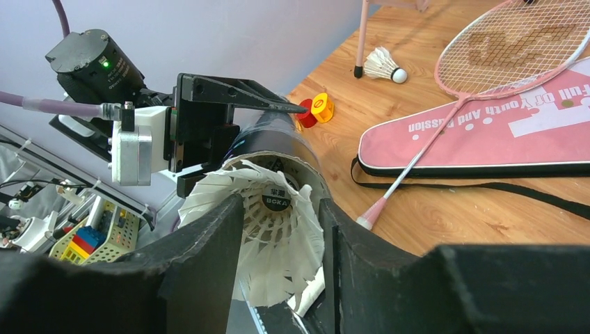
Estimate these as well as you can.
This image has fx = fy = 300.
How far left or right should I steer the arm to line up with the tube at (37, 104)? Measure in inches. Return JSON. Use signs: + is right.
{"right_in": -6.5}
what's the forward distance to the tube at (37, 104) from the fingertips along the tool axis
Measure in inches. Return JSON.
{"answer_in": 3.0}
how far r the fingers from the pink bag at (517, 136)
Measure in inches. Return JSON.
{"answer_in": 15.3}
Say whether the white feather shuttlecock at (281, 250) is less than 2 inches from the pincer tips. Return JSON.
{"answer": true}
